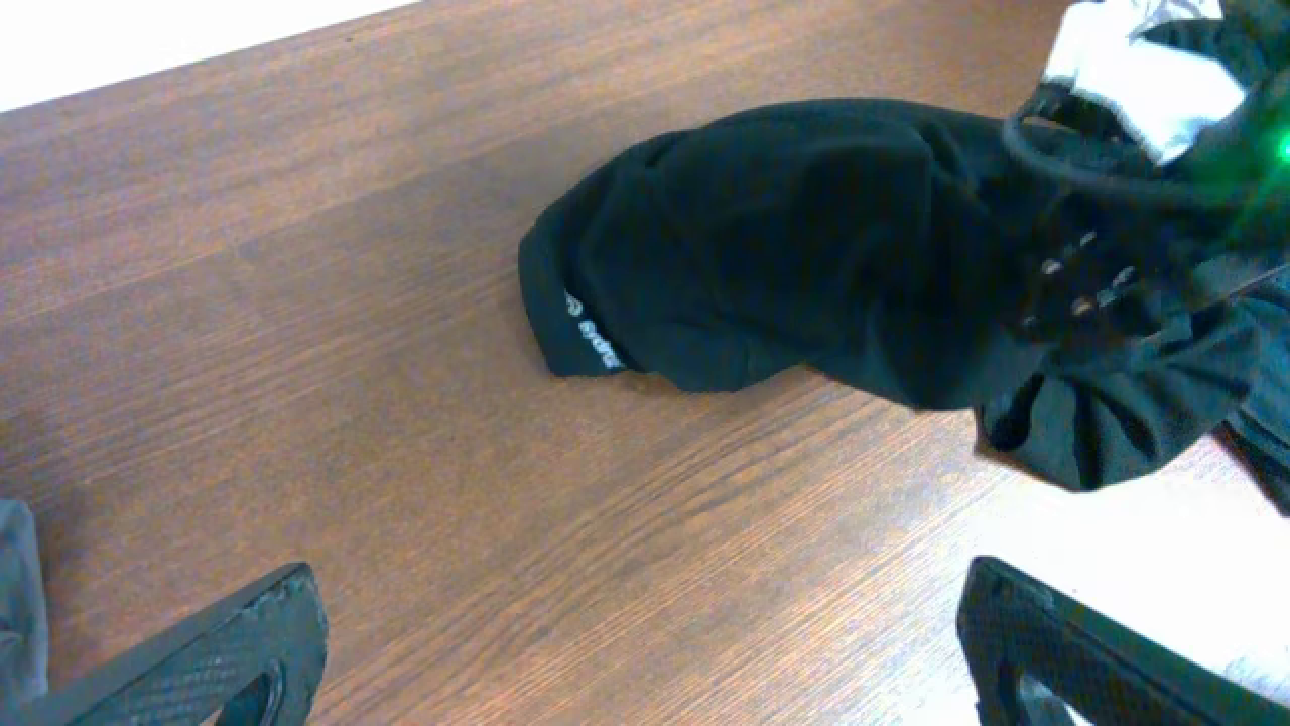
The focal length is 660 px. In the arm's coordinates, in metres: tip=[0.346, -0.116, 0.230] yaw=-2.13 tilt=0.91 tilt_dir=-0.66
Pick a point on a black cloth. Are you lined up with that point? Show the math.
Black cloth: at (799, 279)
Where the gripper would land, going straight down: (580, 651)
Error right in the image ≈ 0.102 m
Error up in the image ≈ 0.177 m
Image right, in the arm's axes = (cos(yaw), sin(yaw)) = (cos(-2.13), sin(-2.13)) = (-0.531, -0.848)
Image up, in the arm's axes = (-sin(yaw), cos(yaw)) = (0.848, -0.531)
Move = error right × image right + error up × image up = 0.102 × (-0.531, -0.848) + 0.177 × (0.848, -0.531) = (0.096, -0.180) m
Target = tip + move = (0.346, -0.116) + (0.096, -0.180) = (0.442, -0.296) m
Distance to move = √(0.096² + (-0.180)²) = 0.204 m
Lined up (within 0.02 m)? 0.204 ≥ 0.02, so no
